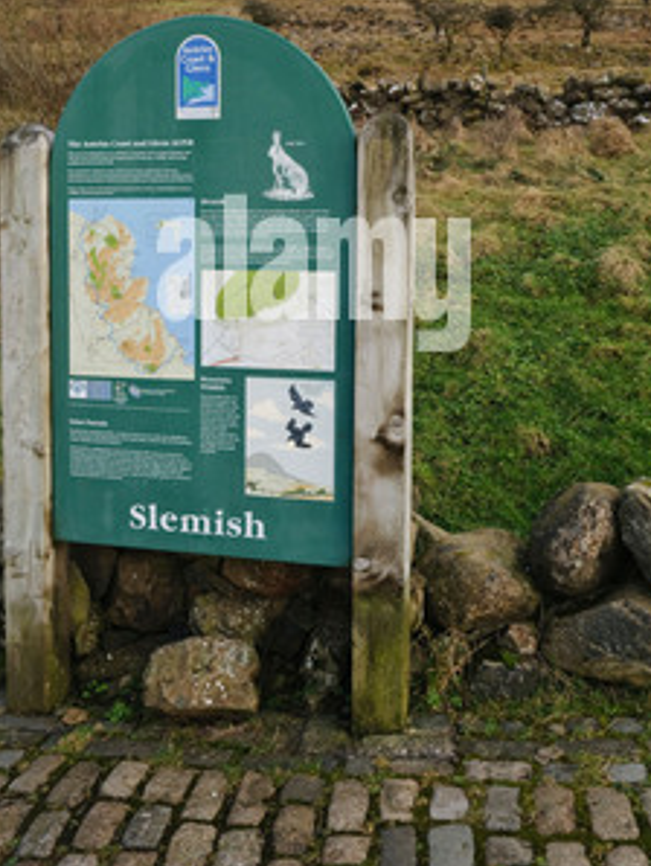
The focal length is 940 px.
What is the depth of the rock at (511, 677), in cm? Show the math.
Opposite edges: (469, 680), (552, 678)
Real size ~ 34.6 cm
Apparent size = sqrt((552 - 469)**2 + (680 - 678)**2) = 83 px
Distance = focal length * real size / apparent size = 940 * 34.6 / 83 = 391.9 cm
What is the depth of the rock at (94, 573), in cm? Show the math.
Opposite edges: (96, 546), (96, 603)
Real size ~ 26.6 cm
Apparent size = 603 - 546 = 57 px
Distance = focal length * real size / apparent size = 940 * 26.6 / 57 = 438.7 cm
